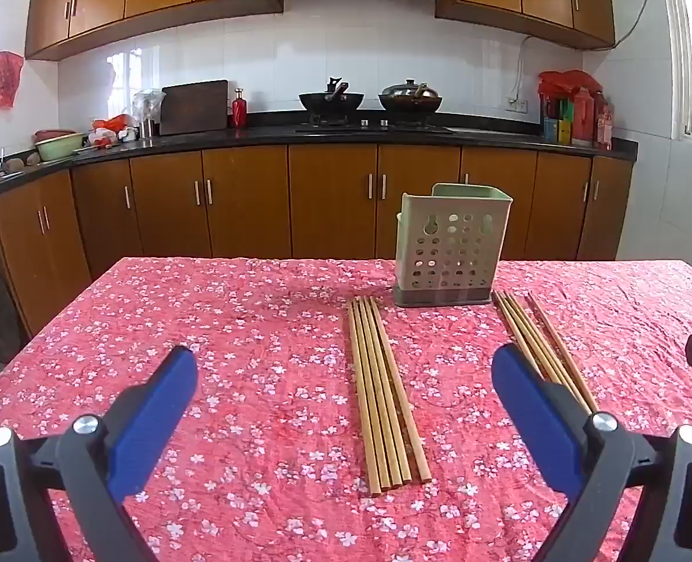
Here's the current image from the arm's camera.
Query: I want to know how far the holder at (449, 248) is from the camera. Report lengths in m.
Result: 0.41 meters.
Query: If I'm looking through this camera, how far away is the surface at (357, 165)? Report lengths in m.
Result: 1.46 meters.
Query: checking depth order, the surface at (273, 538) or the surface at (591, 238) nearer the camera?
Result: The surface at (273, 538).
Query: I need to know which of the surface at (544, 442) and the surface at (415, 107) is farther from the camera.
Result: The surface at (415, 107).
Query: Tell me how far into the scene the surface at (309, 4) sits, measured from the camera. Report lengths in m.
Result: 1.56 meters.
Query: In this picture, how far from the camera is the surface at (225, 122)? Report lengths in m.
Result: 1.77 meters.
